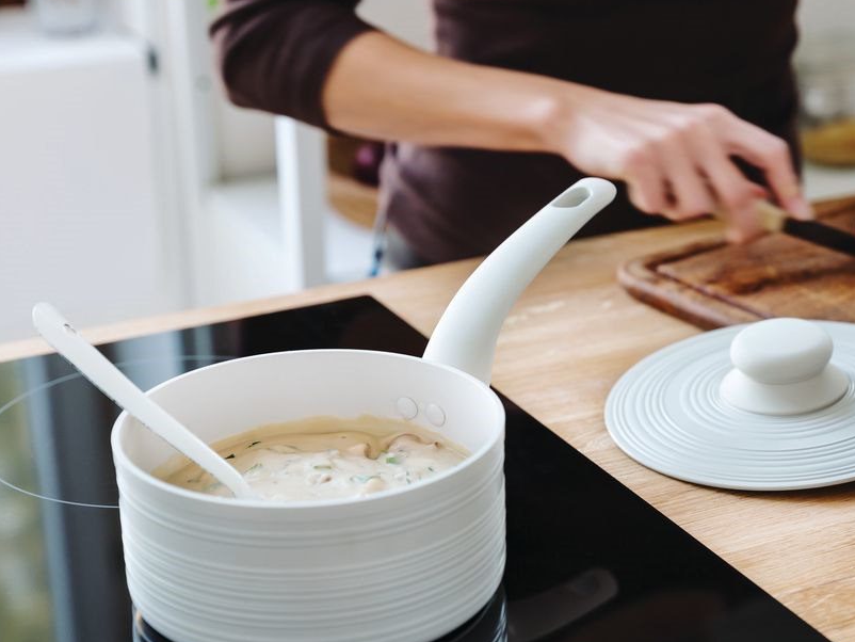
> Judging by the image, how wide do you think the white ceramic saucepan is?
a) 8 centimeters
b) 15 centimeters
b
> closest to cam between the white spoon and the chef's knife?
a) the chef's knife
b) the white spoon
b
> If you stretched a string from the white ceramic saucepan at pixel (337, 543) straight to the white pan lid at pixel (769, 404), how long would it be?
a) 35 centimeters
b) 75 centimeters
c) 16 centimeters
a
